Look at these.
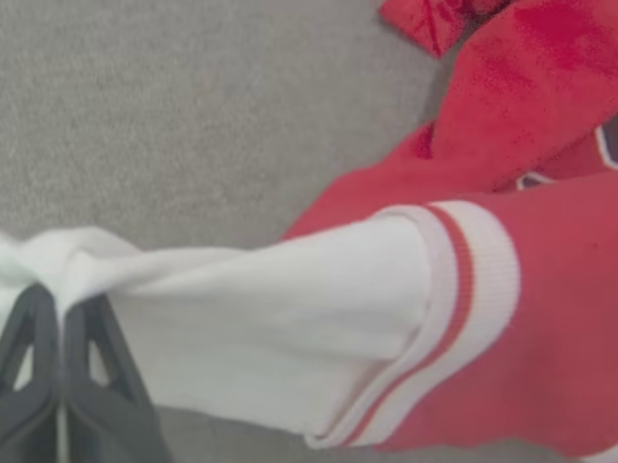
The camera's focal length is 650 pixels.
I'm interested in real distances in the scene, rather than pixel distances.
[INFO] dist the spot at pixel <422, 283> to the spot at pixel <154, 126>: 14.7 cm
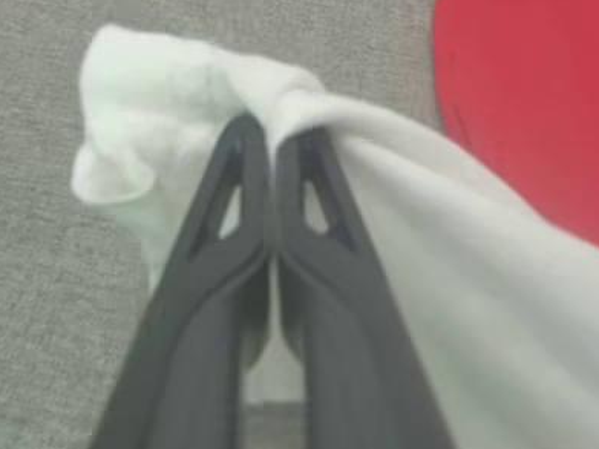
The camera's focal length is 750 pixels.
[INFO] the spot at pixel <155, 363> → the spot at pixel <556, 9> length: 25.6 cm
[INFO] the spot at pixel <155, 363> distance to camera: 7.0 cm
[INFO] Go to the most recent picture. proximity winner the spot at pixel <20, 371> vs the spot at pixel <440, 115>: the spot at pixel <20, 371>
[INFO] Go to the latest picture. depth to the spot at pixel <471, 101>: 24.2 cm
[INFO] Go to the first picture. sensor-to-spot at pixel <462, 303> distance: 13.7 cm
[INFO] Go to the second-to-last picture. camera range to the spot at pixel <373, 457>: 21.6 cm
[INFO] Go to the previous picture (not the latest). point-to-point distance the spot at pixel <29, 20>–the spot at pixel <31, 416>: 23.4 cm
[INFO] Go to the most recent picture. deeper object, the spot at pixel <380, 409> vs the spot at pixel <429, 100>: the spot at pixel <429, 100>
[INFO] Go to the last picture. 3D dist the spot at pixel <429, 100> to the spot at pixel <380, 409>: 18.7 cm
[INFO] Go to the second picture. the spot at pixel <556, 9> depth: 28.0 cm
